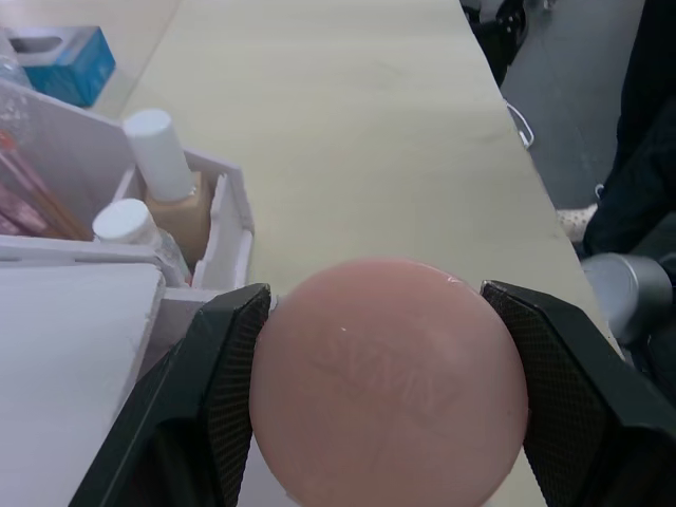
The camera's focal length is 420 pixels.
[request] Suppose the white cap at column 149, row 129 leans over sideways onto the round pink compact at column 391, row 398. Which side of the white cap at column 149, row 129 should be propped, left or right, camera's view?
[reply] right
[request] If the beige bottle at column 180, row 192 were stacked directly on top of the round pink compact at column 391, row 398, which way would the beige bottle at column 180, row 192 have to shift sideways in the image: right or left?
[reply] right
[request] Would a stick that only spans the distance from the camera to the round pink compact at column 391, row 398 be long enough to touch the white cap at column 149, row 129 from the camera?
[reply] no
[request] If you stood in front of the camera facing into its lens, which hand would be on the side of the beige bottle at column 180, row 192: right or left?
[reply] right
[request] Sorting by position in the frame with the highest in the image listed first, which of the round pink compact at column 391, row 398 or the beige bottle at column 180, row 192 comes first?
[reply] the beige bottle
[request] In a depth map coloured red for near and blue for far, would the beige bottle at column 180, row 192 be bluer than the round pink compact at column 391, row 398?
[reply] yes
